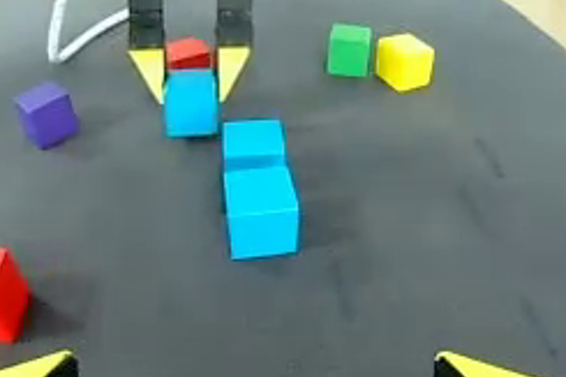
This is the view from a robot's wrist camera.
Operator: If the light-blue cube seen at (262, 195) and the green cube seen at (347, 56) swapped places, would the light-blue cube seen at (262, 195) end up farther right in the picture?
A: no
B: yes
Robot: B
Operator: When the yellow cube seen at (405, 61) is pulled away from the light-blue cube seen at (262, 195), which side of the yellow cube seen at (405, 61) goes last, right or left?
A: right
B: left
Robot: B
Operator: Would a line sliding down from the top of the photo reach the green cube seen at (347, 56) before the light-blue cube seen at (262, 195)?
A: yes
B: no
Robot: A
